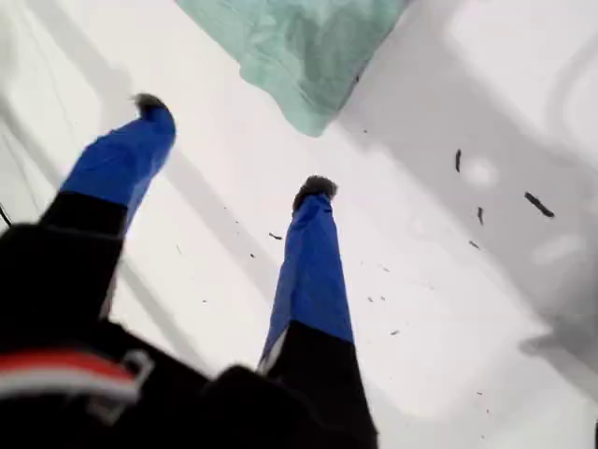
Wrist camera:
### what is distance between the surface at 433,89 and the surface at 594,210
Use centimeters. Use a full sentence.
The vector from the surface at 433,89 to the surface at 594,210 has a length of 9 cm.

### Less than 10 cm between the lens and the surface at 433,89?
No.

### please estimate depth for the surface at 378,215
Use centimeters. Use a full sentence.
The distance from the camera to the surface at 378,215 is 25 cm.

